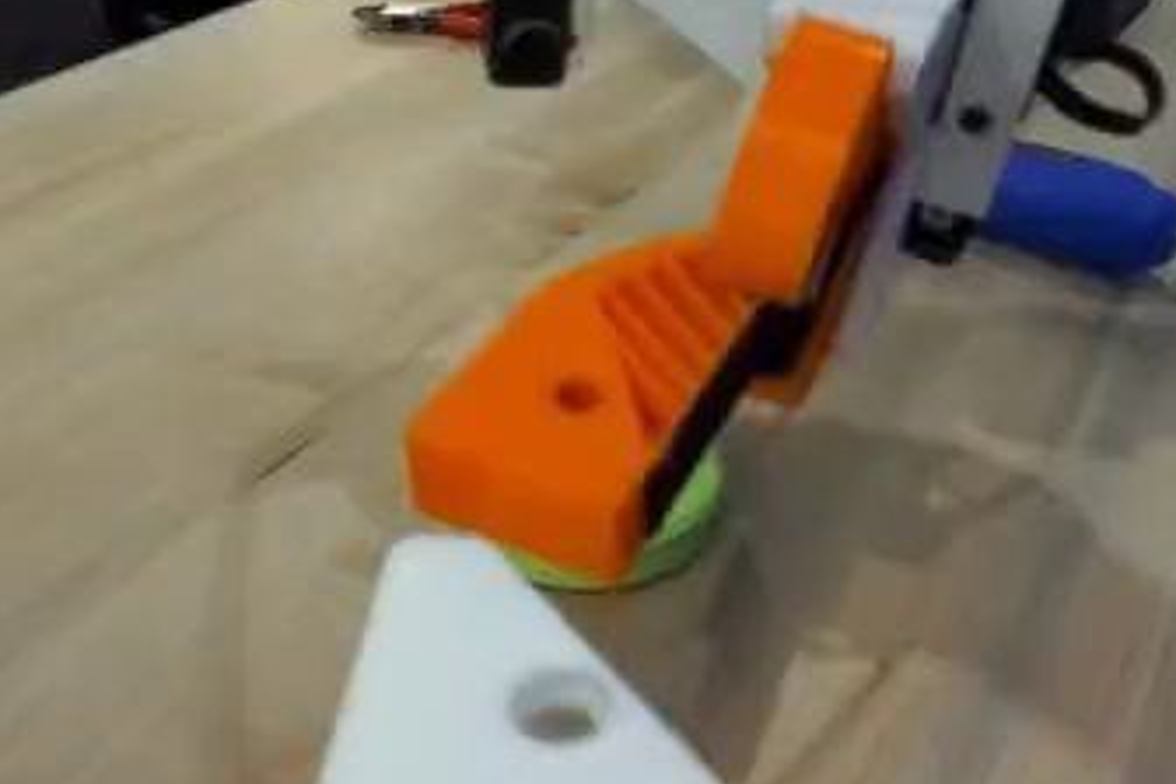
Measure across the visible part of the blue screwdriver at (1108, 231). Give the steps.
Real size ~ 4.8 cm
Opposite edges: (1094, 276), (1129, 169)
Apparent size = sqrt((1129 - 1094)**2 + (276 - 169)**2) = 113 px
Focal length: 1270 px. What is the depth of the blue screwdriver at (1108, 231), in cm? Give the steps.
Depth = focal length * real size / apparent size = 1270 * 4.8 / 113 = 53.9 cm
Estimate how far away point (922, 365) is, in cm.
50.6
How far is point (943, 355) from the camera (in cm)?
51.2
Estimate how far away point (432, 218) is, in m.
0.572
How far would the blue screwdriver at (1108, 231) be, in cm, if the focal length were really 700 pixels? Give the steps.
Depth = focal length * real size / apparent size = 700 * 4.8 / 113 = 29.7 cm
